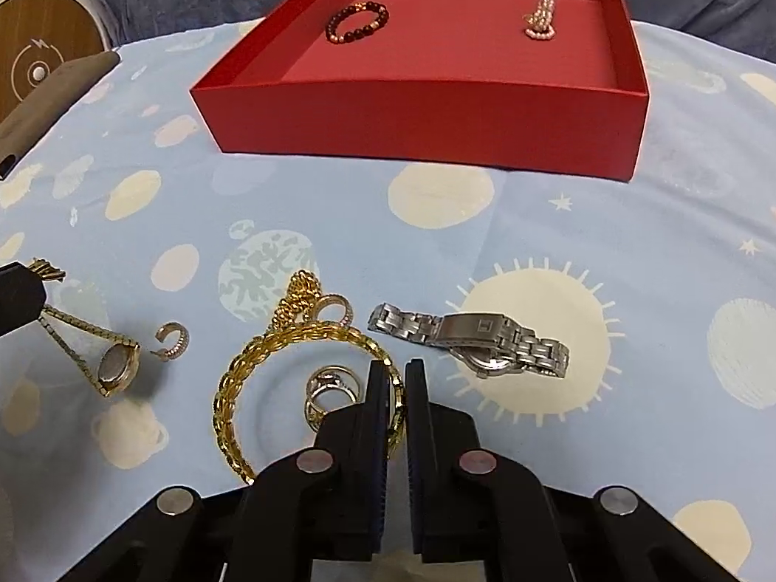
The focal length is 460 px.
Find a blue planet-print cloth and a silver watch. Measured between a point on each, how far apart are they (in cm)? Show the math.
Blue planet-print cloth: pixel (771, 309), depth ~ 14.4 cm
Silver watch: pixel (492, 343), depth ~ 15.1 cm
Difference across the image ~ 12.7 cm
Depth difference = 15.1 - 14.4 = 0.7 cm
Total distance = sqrt(difference across the image**2 + depth difference**2) = sqrt(12.7**2 + 0.7**2) = 12.7 cm
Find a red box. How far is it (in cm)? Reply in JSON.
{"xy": [451, 83], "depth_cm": 18.5}
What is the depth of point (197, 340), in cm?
18.5
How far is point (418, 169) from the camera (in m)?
0.23
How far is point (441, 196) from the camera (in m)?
0.21
